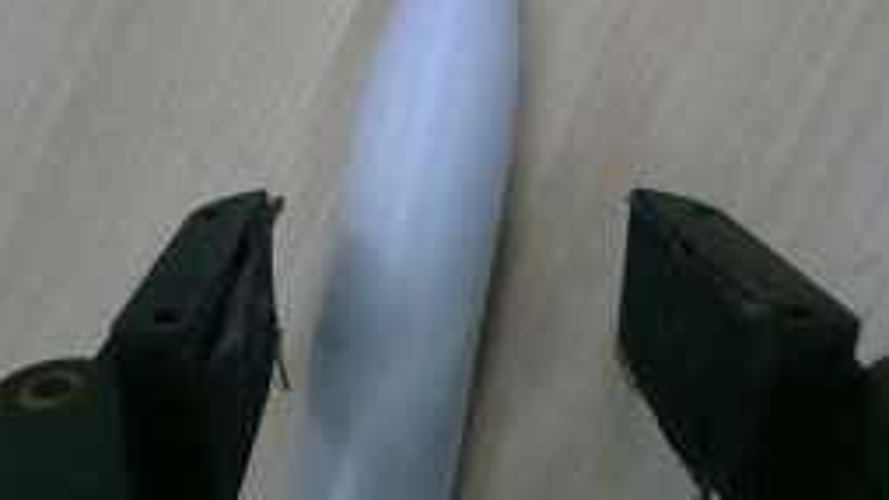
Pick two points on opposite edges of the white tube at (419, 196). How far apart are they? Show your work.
Real span ≈ 2.4 cm
Opposite edges: (343, 182), (498, 211)
Apparent span = √((498 − 343)² + (211 − 182)²) = 158 px
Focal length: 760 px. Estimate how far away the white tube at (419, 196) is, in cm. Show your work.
Depth = focal length × real span ÷ apparent span = 760 × 2.4 ÷ 158 = 11.5 cm
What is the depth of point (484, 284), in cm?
11.6
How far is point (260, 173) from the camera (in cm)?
13.0
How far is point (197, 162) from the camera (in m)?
0.131
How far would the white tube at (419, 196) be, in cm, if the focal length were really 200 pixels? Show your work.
Depth = focal length × real span ÷ apparent span = 200 × 2.4 ÷ 158 = 3.0 cm
